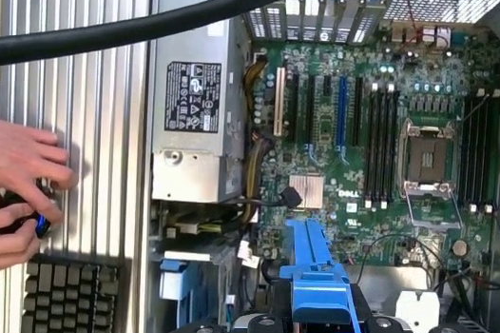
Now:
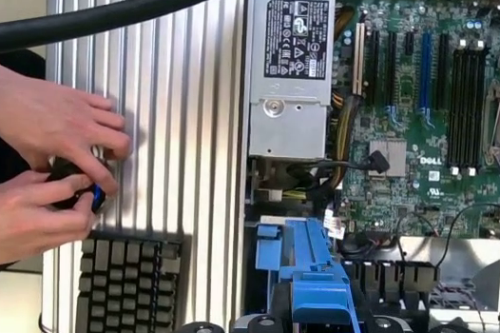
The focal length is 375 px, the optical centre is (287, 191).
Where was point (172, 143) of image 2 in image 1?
[114, 174]
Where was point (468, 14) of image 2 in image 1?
[383, 59]
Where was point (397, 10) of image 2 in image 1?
[317, 55]
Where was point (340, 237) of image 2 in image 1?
[254, 266]
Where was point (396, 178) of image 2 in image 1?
[316, 209]
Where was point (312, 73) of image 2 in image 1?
[206, 127]
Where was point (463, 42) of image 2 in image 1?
[375, 85]
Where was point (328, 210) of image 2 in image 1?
[243, 241]
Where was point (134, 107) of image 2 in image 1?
[80, 141]
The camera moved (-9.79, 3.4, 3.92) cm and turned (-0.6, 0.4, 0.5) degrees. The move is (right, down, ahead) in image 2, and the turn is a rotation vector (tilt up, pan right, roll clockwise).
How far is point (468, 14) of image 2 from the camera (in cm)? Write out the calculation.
Same point in image 1: (383, 59)
Lens distortion: small
Corrected for the turn = (383, 59) rotated by (0.6, -0.4, -0.5) degrees = (379, 54)
Disparity in x = 379 - 468 = -89 px
Pixels from centre = 379 - 287 = 92 px
Depth = (focal length × move right - pixels from centre × move ahead) / disparity = (375 × (-9.79) - 92 × 3.92) / (-89) = (-3671.25 - 360.64) / (-89) = -4031.89 / (-89) = 45.3 cm
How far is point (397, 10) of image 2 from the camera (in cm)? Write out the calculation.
Same point in image 1: (317, 55)
Lens distortion: small
Corrected for the turn = (317, 55) rotated by (0.6, -0.4, -0.5) degrees = (313, 50)
Disparity in x = 313 - 397 = -84 px
Pixels from centre = 313 - 287 = 26 px
Depth = (focal length × move right - pixels from centre × move ahead) / disparity = (375 × (-9.79) - 26 × 3.92) / (-84) = (-3671.25 - 101.92) / (-84) = -3773.17 / (-84) = 44.9 cm
